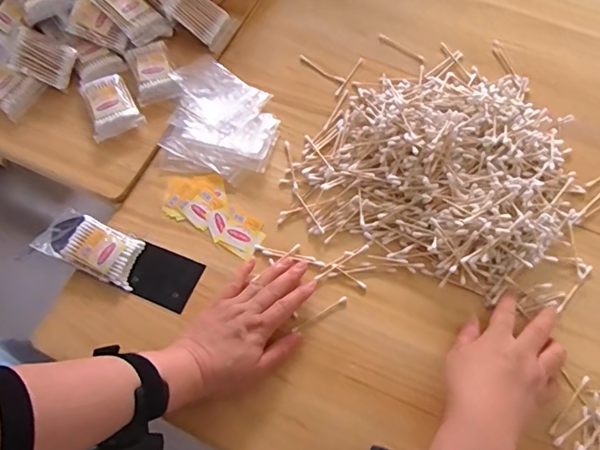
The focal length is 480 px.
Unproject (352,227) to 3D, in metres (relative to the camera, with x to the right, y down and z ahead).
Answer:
(0.061, 0.003, 0.555)

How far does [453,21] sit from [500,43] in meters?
0.07

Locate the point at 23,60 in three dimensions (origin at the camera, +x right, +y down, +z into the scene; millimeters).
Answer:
(-359, -213, 623)

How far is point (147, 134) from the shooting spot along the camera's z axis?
1.974 feet

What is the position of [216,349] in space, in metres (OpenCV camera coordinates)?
(-0.082, 0.121, 0.469)

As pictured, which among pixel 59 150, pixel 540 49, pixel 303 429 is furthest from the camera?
pixel 540 49

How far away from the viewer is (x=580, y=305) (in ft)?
1.73

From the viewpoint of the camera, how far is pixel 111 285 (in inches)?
21.11

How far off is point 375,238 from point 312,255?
75 mm

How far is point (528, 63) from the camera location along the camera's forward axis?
66.7 cm

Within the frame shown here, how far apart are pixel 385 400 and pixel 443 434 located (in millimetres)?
90

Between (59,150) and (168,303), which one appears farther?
(59,150)

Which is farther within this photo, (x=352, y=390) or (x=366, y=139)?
(x=366, y=139)

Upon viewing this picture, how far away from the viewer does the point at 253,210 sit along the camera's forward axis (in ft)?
1.88

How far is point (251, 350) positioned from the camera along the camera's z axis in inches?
18.53

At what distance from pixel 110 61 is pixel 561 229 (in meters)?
0.61

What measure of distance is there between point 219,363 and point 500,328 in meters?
0.27

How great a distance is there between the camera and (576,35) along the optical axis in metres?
0.66

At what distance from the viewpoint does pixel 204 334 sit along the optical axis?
48.3 centimetres

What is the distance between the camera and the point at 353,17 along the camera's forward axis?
691 mm

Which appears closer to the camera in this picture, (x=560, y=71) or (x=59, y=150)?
(x=59, y=150)

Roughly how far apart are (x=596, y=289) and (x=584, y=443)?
16.2cm

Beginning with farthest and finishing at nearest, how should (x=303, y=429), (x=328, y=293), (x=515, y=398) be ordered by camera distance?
(x=328, y=293), (x=303, y=429), (x=515, y=398)
